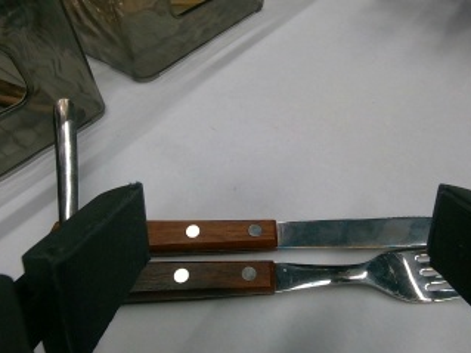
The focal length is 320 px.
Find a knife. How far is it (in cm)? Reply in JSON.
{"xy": [177, 237], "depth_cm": 13.8}
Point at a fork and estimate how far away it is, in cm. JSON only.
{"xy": [397, 272], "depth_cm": 13.7}
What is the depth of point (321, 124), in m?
0.201
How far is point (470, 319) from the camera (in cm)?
13.0
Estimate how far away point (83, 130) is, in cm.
18.9
